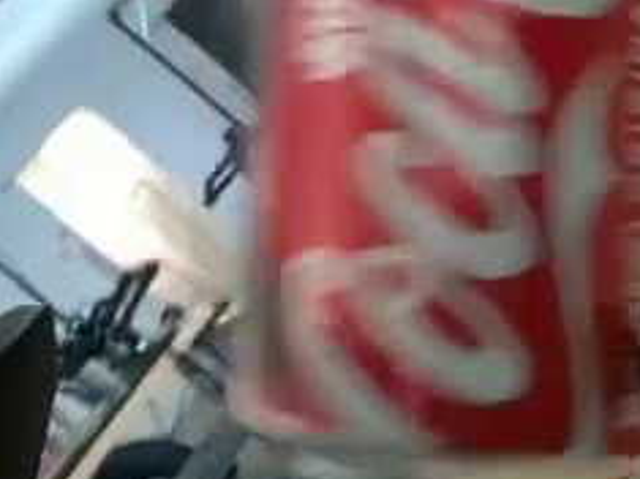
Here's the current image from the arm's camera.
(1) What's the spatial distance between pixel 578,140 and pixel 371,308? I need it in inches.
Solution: The distance separating pixel 578,140 and pixel 371,308 is roughly 1.3 inches.
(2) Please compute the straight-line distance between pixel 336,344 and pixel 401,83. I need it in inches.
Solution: Between pixel 336,344 and pixel 401,83, the distance is 1.2 inches.
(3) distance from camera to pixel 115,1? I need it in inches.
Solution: The camera sees pixel 115,1 at a depth of 151.1 inches.
